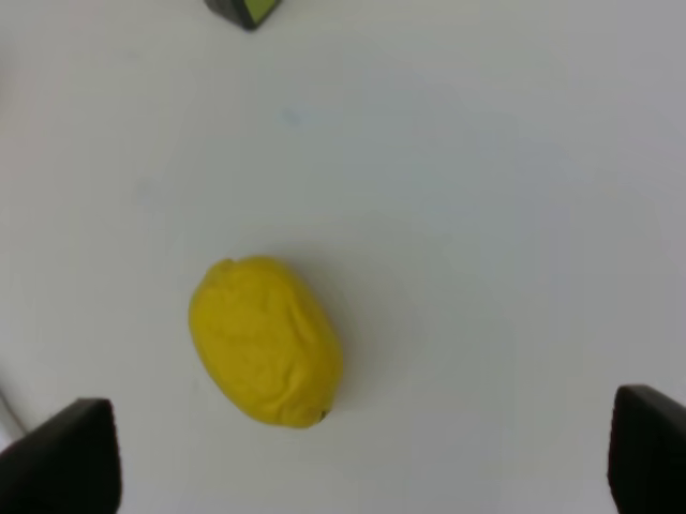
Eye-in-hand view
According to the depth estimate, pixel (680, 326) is 31.0 centimetres from the camera.
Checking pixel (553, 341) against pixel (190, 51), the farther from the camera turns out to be pixel (190, 51).
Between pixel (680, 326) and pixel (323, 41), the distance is 23.6 centimetres.
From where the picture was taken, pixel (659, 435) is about 10.1 centimetres away.
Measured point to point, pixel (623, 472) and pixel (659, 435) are 1.6 centimetres apart.
